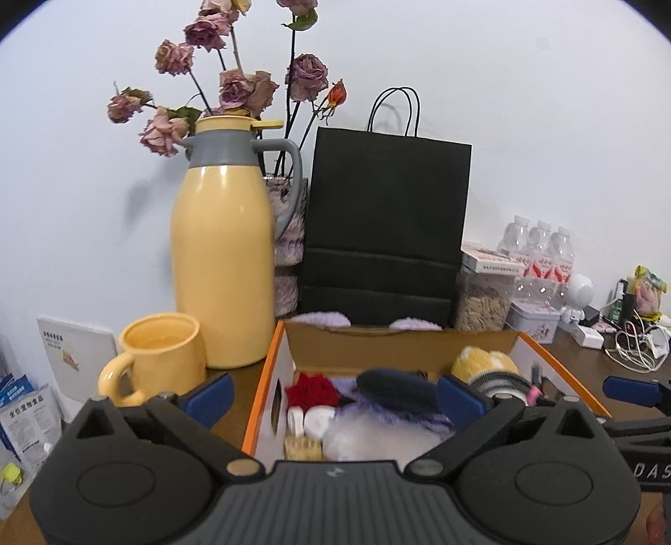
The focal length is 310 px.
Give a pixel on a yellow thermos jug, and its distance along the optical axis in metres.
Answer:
(222, 260), 0.334 metres

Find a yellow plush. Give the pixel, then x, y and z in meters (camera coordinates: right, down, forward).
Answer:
(482, 361), at (0.160, 0.063, 0.308)

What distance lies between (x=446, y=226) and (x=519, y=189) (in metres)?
0.24

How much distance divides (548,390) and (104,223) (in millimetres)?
926

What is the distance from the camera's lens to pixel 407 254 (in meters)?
0.49

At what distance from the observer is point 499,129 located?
49.1 centimetres

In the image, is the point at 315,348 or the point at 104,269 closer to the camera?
the point at 315,348

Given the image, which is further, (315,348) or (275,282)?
(275,282)

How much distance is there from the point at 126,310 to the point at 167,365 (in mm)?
546

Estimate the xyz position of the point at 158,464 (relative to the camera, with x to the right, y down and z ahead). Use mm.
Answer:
(-39, 36, 54)

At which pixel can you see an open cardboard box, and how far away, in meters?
(269,369), 0.263 meters

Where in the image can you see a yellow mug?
(159, 356)

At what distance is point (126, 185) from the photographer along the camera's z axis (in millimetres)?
563

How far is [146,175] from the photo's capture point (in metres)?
0.56

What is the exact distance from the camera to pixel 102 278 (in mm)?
645

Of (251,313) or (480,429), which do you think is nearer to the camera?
(480,429)

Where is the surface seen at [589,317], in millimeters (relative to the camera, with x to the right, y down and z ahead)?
(605, 36, 562)

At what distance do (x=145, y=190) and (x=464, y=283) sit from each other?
2.232 ft

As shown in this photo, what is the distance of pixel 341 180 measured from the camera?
18.00 inches

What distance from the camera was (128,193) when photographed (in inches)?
22.45

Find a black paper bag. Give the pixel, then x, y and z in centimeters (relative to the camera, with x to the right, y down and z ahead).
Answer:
(386, 218), at (7.9, -13.2, 47.2)

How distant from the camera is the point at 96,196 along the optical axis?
1.873 feet

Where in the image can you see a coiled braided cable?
[499,382]
